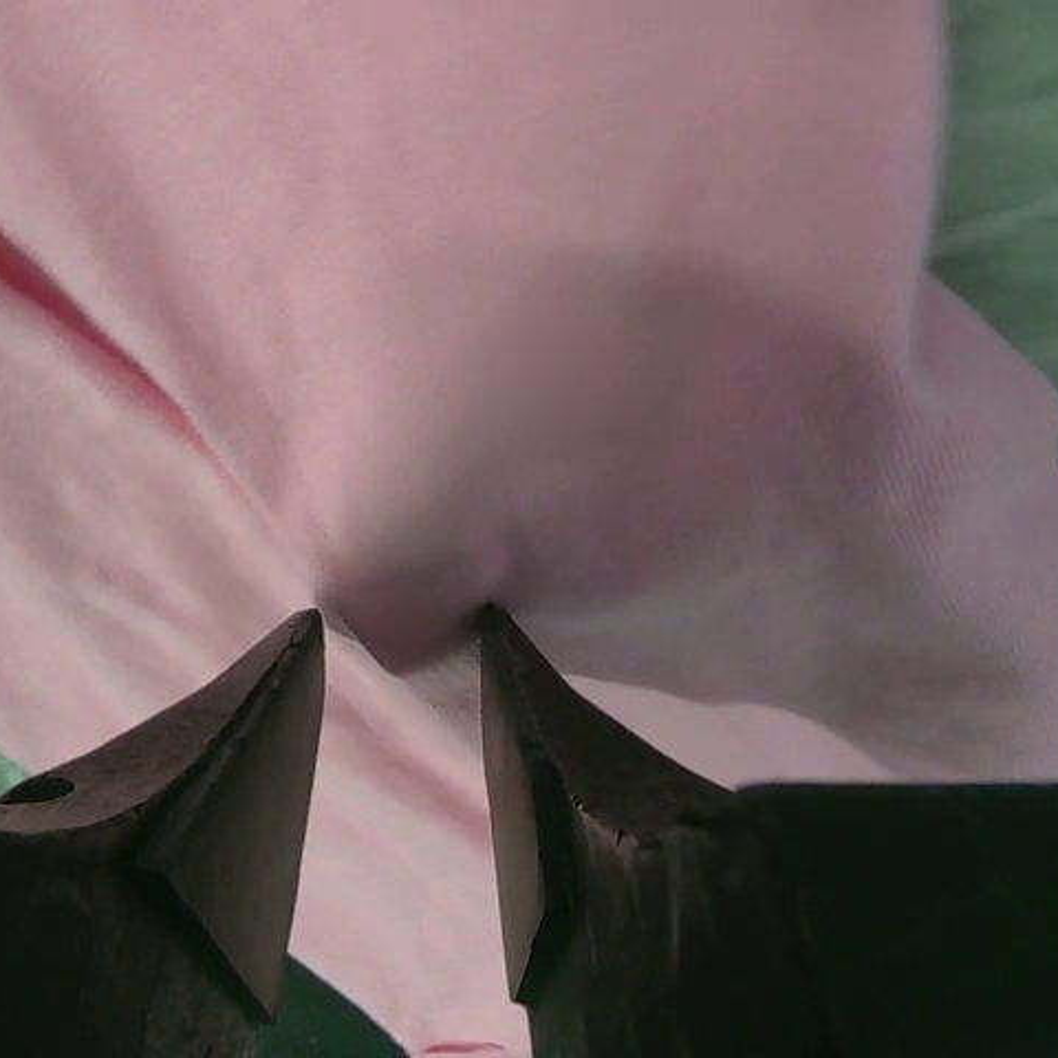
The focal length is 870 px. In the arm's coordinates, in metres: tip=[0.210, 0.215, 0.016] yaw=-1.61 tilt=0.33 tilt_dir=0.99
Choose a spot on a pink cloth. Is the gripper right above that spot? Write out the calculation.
Pink cloth: at (144, 325)
Going straight down, the gripper lands at: (402, 624)
Error right in the image ≈ -0.037 m
Error up in the image ≈ 0.053 m
Image right, in the arm's axes = (cos(yaw), sin(yaw)) = (cos(-1.61), sin(-1.61)) = (-0.039, -0.999)
Image up, in the arm's axes = (-sin(yaw), cos(yaw)) = (0.999, -0.039)
Move = error right · image right + error up · image up = -0.037 · (-0.039, -0.999) + 0.053 · (0.999, -0.039) = (0.054, 0.035) m
Goal = tip + move = (0.210, 0.215) + (0.054, 0.035) = (0.264, 0.250) m
Distance to move = √(0.054² + 0.035²) = 0.064 m
Lined up (within 0.02 m)? 0.064 ≥ 0.02, so no
